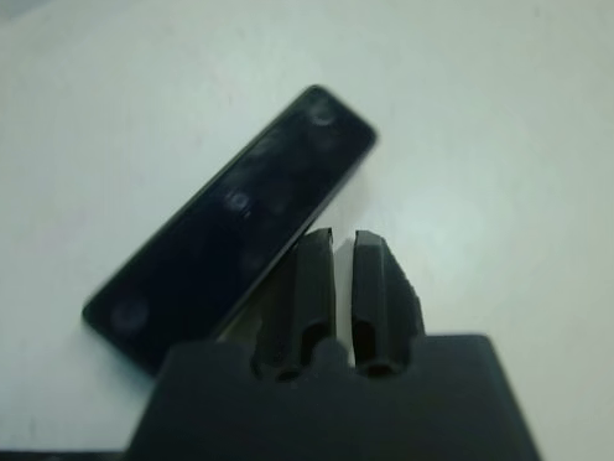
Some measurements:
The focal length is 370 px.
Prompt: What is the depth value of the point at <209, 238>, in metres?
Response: Depth: 0.099 m.

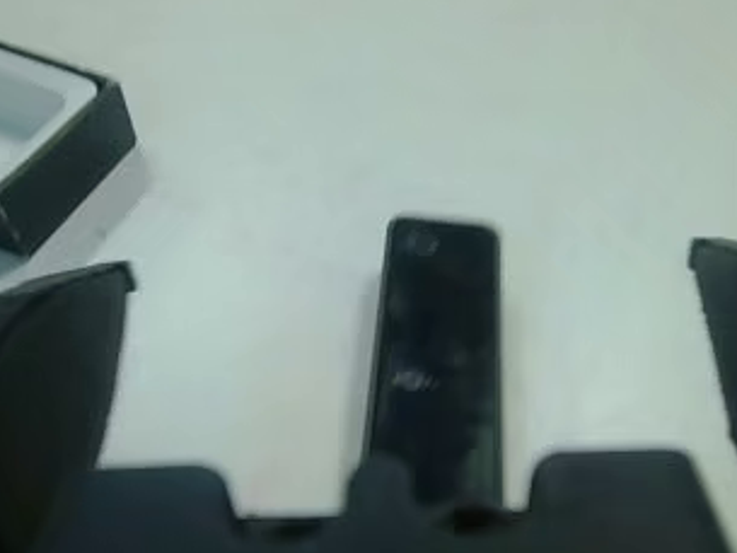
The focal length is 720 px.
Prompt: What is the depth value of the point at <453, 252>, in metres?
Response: Depth: 0.164 m.

